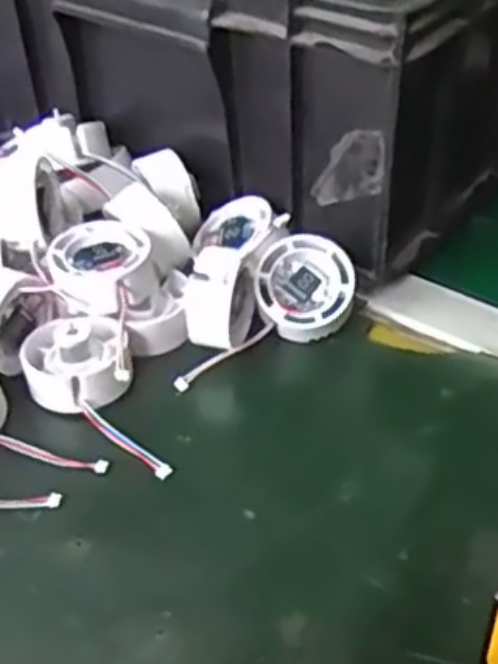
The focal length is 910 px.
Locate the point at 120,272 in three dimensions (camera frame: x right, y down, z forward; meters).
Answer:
(-0.067, -0.031, 0.482)

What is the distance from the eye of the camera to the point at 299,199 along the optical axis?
1.759ft

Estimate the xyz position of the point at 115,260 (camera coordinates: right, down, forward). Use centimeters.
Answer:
(-7.1, -3.8, 49.0)

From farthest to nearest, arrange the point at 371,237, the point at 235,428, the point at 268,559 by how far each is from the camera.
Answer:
the point at 371,237, the point at 235,428, the point at 268,559

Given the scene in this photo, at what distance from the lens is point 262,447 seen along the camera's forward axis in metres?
0.459

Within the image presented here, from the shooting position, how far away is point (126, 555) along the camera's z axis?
15.75 inches

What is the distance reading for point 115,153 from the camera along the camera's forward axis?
596 millimetres

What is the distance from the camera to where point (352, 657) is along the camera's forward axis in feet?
1.145

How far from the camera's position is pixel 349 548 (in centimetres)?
39.4

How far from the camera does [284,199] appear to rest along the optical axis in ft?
1.774

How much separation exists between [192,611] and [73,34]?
371 millimetres

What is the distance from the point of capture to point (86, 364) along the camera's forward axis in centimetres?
47.3

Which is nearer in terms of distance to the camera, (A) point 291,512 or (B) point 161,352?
(A) point 291,512

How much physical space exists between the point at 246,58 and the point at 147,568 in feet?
0.928

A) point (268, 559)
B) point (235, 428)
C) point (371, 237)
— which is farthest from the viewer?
point (371, 237)

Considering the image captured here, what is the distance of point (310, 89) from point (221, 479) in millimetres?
213

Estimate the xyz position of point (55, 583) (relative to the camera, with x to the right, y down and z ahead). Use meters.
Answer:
(-0.083, 0.109, 0.391)

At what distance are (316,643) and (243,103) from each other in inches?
12.10

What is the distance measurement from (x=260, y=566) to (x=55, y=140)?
0.305 m

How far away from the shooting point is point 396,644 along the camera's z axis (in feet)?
1.155

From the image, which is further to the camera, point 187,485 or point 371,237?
point 371,237

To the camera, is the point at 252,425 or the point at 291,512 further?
the point at 252,425

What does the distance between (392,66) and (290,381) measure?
0.569ft
